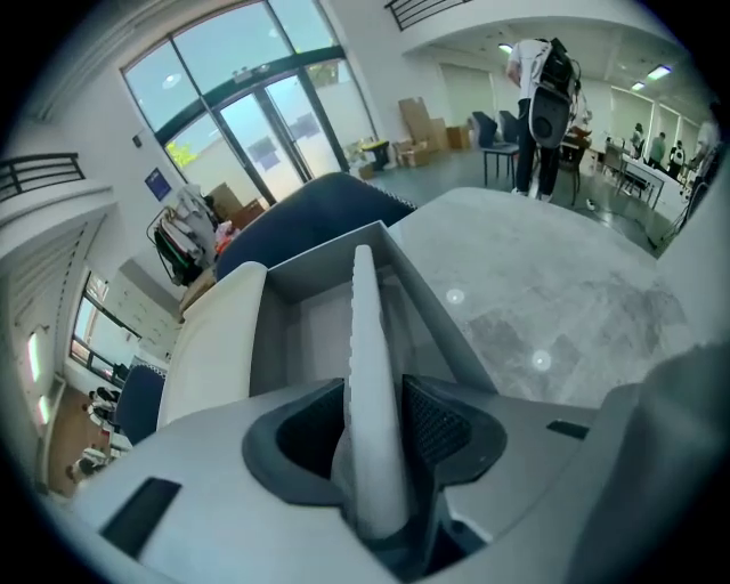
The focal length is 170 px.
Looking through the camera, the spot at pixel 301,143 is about 2.49m away.
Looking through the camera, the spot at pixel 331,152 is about 2.86m away.
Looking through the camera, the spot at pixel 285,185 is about 2.80m away.
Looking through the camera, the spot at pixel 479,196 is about 0.25m away.
